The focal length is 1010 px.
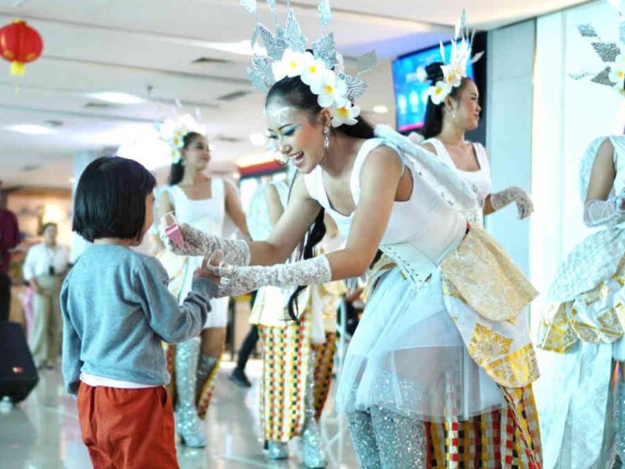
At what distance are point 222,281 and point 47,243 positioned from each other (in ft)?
28.1

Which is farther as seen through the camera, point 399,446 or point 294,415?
point 294,415

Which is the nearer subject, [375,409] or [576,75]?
[375,409]

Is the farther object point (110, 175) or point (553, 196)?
point (553, 196)

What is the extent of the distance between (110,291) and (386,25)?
4.64 m

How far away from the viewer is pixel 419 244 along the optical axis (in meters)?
2.56

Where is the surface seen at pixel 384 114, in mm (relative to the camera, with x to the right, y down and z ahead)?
(741, -1237, 10423)

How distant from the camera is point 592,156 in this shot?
346 cm

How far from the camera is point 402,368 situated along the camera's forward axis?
250 cm

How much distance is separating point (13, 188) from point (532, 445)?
16.6 meters

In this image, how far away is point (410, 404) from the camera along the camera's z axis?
8.11ft

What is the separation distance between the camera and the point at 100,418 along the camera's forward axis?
2.42 meters

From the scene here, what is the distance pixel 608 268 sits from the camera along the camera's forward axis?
331 cm

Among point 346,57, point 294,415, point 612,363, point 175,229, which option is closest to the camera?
point 175,229

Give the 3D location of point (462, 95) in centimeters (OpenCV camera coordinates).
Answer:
(57, -53, 384)

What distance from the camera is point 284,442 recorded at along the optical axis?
175 inches

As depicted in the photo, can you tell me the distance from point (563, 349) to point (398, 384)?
126 centimetres

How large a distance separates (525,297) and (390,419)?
0.51 meters

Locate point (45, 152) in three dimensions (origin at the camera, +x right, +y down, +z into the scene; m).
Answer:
(-3.56, -1.10, 13.49)

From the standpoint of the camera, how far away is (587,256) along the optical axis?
3.42m

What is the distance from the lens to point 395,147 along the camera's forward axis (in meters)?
2.40

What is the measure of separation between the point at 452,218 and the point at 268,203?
6.32ft

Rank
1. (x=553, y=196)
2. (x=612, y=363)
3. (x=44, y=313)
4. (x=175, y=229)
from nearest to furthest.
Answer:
(x=175, y=229) → (x=612, y=363) → (x=553, y=196) → (x=44, y=313)
